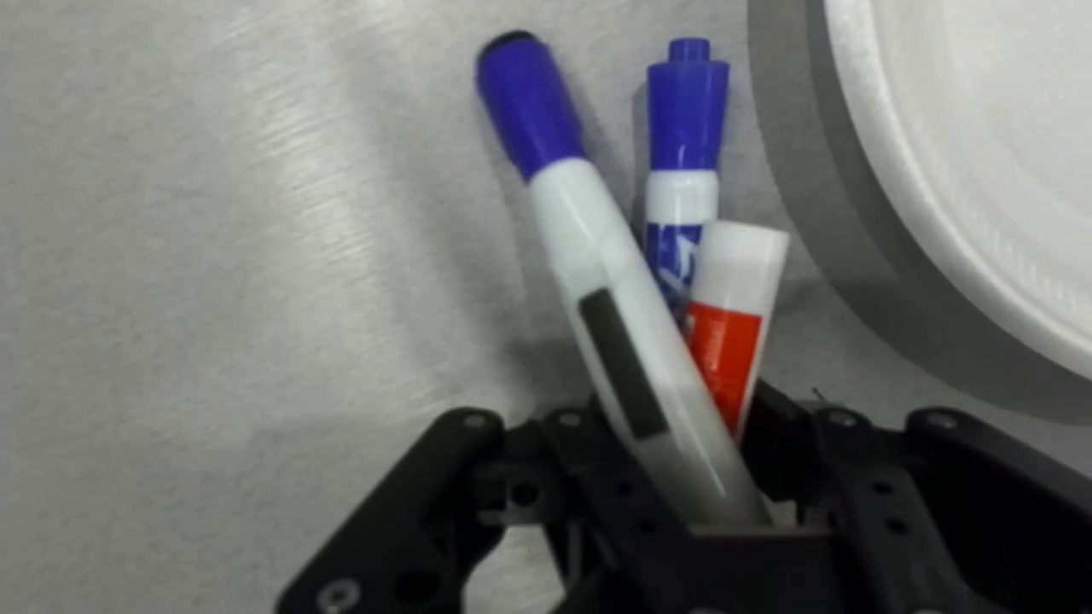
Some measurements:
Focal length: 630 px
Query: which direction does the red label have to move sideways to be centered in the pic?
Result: Left.
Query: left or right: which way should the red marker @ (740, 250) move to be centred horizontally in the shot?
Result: Left.
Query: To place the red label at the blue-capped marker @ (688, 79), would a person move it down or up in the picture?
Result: Up.
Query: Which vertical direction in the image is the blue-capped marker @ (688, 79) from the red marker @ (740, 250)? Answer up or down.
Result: Up.
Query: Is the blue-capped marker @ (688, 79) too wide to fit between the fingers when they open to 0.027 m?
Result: No.
